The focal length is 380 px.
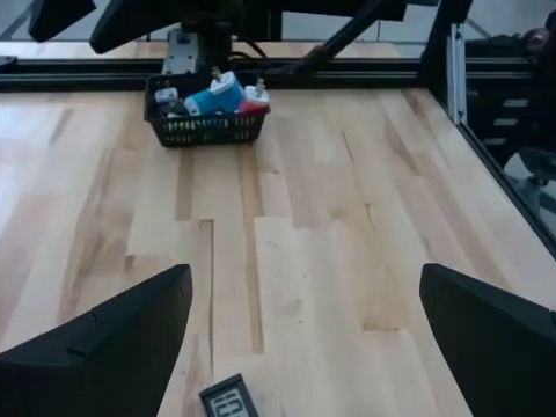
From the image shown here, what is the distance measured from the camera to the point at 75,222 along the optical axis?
1.302 ft

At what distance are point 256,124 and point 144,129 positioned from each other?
0.529ft

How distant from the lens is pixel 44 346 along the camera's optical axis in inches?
2.33

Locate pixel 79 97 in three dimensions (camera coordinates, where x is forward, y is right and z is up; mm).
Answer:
(564, -302, 168)

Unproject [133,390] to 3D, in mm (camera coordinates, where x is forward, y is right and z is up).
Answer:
(72, -28, -35)

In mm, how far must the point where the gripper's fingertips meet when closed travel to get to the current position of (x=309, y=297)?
249

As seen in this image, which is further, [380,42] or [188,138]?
[380,42]

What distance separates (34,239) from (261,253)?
234mm

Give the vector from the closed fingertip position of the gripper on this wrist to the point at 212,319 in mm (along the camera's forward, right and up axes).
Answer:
(220, -67, -78)

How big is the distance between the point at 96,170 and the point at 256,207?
204 mm

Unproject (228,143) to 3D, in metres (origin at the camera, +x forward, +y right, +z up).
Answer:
(0.500, -0.066, 0.087)

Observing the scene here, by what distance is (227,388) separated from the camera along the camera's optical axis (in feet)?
0.909

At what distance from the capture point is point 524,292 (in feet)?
1.200

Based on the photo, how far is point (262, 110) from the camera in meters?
0.468

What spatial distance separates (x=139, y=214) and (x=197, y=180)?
81 millimetres

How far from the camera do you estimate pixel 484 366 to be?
0.080 meters

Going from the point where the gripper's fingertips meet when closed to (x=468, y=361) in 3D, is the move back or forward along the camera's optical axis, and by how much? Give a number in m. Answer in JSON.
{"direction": "back", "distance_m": 0.024}

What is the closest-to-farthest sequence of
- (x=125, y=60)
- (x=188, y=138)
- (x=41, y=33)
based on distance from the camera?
1. (x=41, y=33)
2. (x=188, y=138)
3. (x=125, y=60)

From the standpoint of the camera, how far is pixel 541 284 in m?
0.373

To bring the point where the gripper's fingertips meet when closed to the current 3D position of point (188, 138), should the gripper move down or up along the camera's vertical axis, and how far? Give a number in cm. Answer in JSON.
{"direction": "up", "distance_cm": 11.0}

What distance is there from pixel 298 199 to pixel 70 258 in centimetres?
24.8

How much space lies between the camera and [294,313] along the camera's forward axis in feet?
1.107

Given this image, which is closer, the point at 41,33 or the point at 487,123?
the point at 41,33

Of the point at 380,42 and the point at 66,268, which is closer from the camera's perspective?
the point at 66,268

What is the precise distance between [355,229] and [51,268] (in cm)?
30.9

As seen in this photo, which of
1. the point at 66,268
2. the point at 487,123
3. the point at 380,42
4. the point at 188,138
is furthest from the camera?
the point at 380,42

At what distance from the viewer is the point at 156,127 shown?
46.1cm
